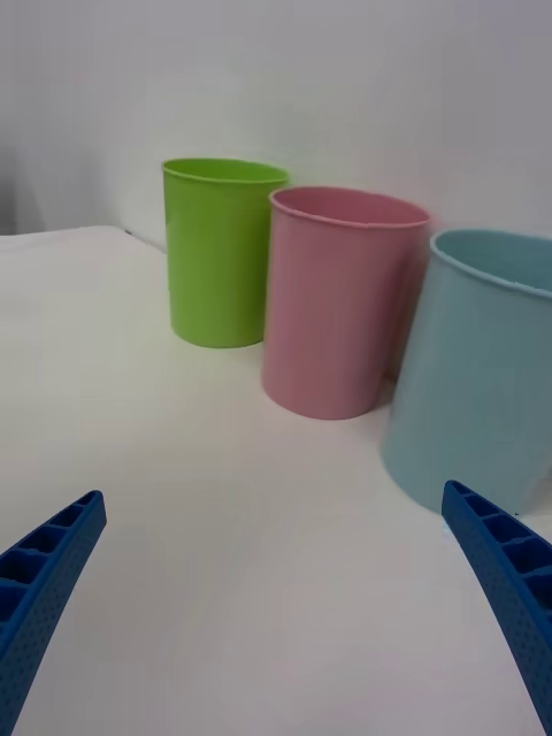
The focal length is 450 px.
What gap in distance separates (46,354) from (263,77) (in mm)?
459

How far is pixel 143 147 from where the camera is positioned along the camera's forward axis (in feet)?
2.79

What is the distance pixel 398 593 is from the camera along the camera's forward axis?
339 mm

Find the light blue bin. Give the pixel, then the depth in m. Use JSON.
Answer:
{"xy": [483, 391], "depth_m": 0.338}

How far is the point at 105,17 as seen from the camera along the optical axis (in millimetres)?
808

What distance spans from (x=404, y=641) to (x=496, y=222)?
0.38 meters

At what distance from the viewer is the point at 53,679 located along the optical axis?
0.27 meters

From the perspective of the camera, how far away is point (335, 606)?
326 millimetres

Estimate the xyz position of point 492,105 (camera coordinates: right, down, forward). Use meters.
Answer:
(0.205, -0.246, 0.413)

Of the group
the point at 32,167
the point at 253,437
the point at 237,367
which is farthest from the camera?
the point at 32,167

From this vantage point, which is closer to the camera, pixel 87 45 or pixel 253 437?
pixel 253 437

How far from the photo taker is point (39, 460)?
419 mm

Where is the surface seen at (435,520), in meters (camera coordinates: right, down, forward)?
(0.147, 0.133, 0.402)

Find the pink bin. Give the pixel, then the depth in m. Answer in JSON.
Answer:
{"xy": [332, 311], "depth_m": 0.442}

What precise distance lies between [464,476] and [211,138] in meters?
0.61

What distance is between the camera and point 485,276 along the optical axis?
0.30 meters

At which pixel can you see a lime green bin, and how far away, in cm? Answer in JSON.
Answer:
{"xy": [216, 259], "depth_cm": 55.4}

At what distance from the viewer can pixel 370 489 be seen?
429 mm

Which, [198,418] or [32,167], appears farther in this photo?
[32,167]

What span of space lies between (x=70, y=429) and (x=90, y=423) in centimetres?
2.0
